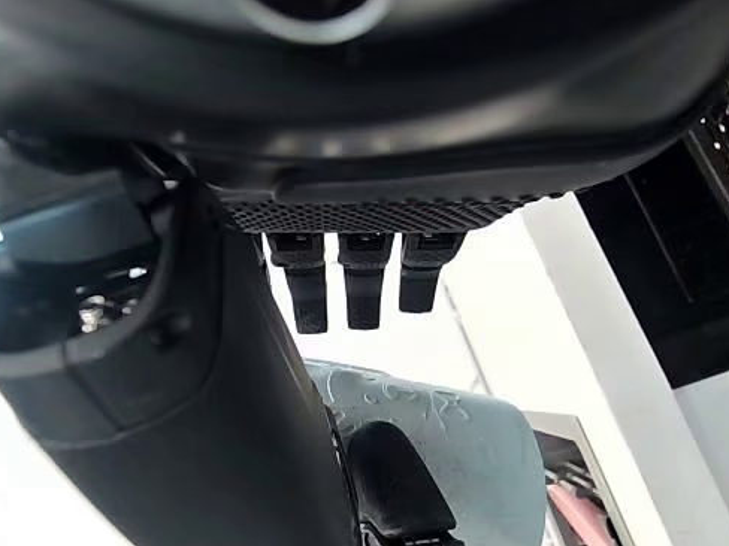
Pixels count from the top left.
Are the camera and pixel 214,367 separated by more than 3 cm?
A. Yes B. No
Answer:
A
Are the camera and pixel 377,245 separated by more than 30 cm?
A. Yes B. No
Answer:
B
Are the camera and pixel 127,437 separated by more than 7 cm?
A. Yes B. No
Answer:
B
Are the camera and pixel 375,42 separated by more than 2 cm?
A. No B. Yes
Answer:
B
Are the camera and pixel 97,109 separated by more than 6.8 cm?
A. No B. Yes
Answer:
A
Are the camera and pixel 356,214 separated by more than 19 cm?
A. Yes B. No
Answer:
B
